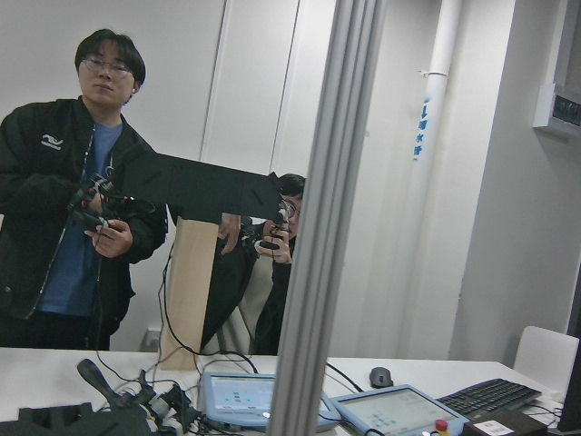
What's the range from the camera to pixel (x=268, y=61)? Around 2.494 metres
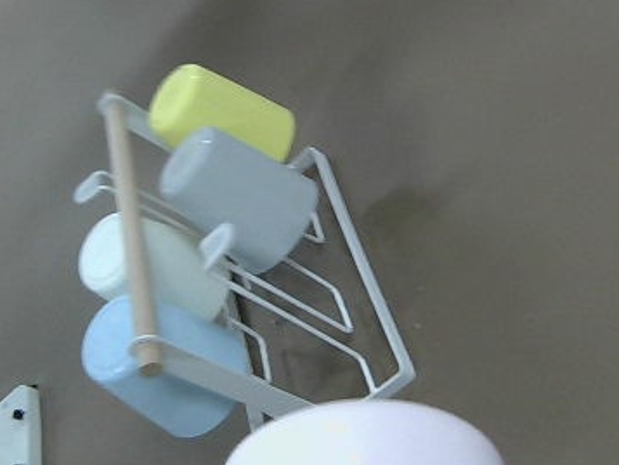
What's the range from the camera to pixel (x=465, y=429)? Around 0.196 metres
